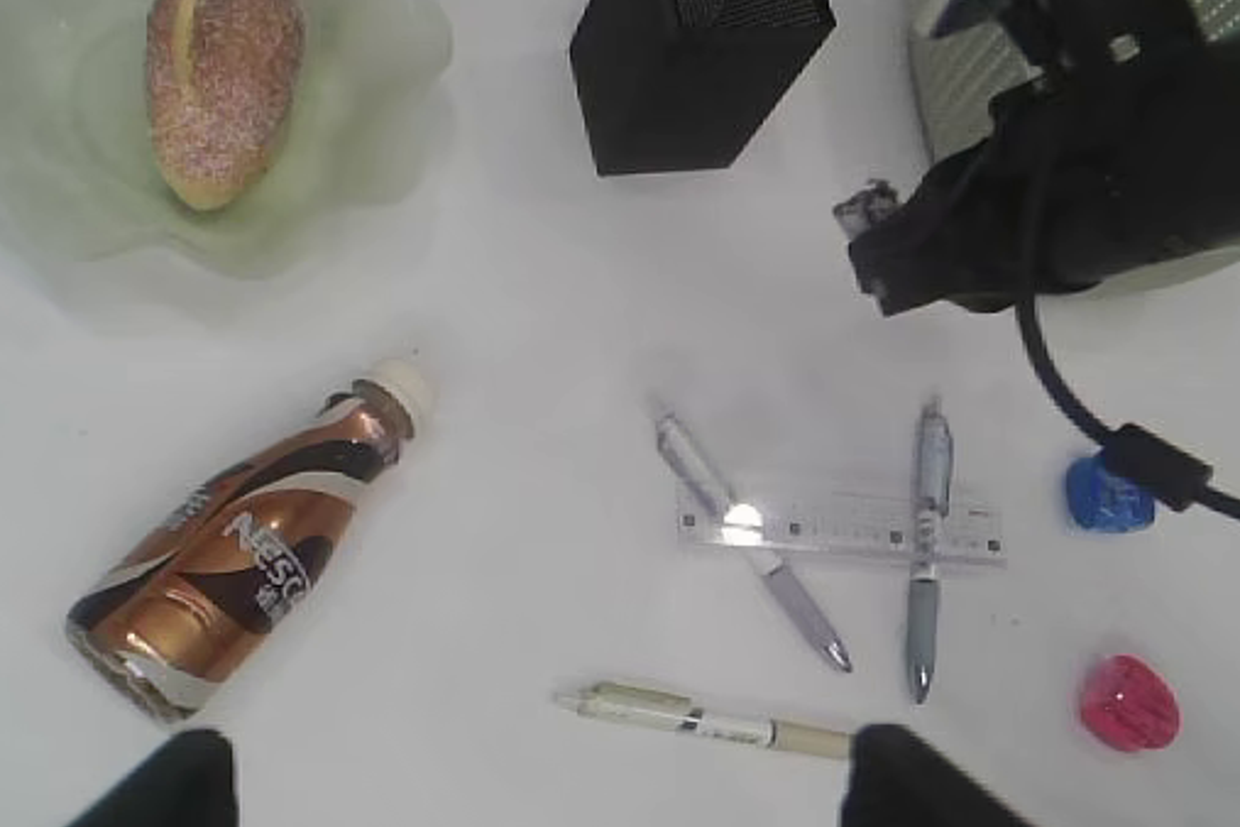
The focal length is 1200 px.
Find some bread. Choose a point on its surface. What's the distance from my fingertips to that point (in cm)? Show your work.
Where the fingertips would meet: at (544, 813), depth ≈ 12.0 cm
Bread: at (228, 23), depth ≈ 47.9 cm
Ahead = object depth - fingertip depth = 47.9 - 12.0 = 35.9 cm
Right of the fingertips ≈ -11.8 cm
Down from the fingertips ≈ -21.8 cm
Straight-line distance = sqrt(ahead^2 + right^2 + down^2) = sqrt(35.9^2 + (-11.8)^2 + (-21.8)^2) = 43.6 cm
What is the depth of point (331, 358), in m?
0.519
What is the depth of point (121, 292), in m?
0.504
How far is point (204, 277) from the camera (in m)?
0.516
